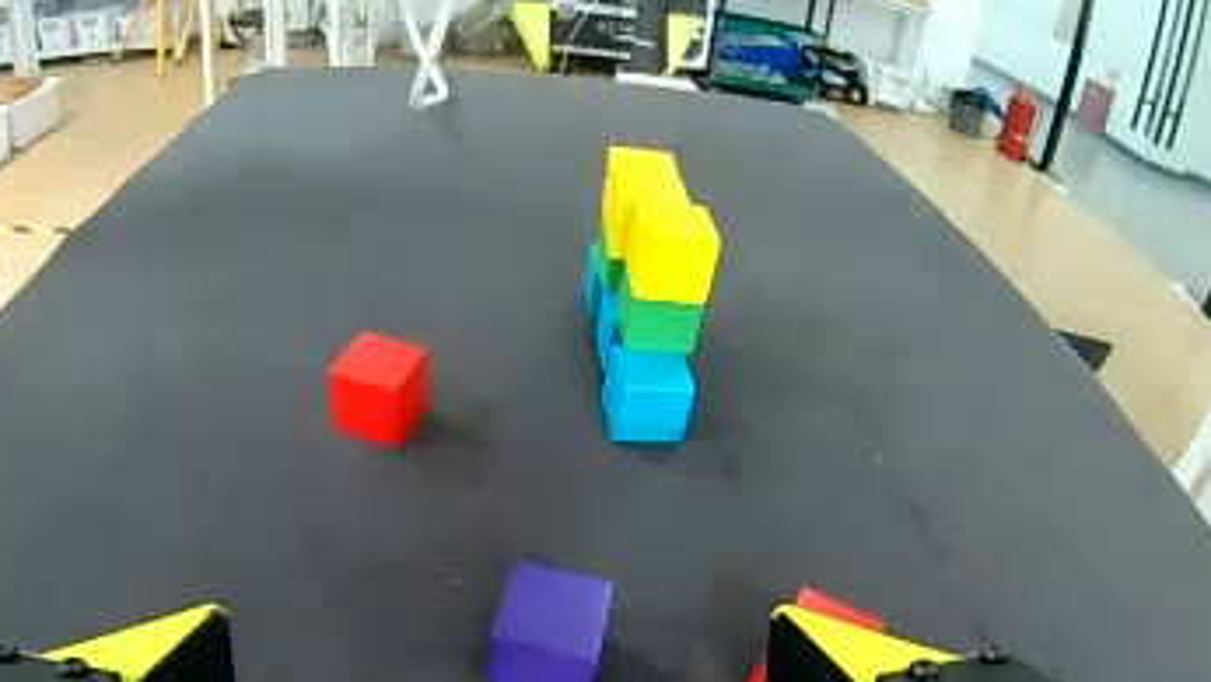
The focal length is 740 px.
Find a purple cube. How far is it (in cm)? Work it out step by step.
Location: (547, 645)
Opposite edges: (494, 621), (599, 647)
Size in pixels = √((599 − 494)² + (647 − 621)²) = 108 px
True size ≈ 2.9 cm
Depth = focal length × true size / size in pixels = 740 × 2.9 / 108 = 19.9 cm
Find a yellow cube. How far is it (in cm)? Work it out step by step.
Location: (670, 243)
Opposite edges: (673, 204), (673, 302)
Size in pixels = 302 − 204 = 98 px
True size ≈ 3.8 cm
Depth = focal length × true size / size in pixels = 740 × 3.8 / 98 = 28.7 cm
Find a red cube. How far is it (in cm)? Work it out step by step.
Location: (376, 382)
Opposite edges: (372, 438), (383, 337)
Size in pixels = √((383 − 372)² + (438 − 337)²) = 102 px
True size ≈ 4.0 cm
Depth = focal length × true size / size in pixels = 740 × 4.0 / 102 = 29.0 cm
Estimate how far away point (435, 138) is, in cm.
59.4
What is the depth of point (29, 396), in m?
0.291
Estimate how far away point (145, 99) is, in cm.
342.5
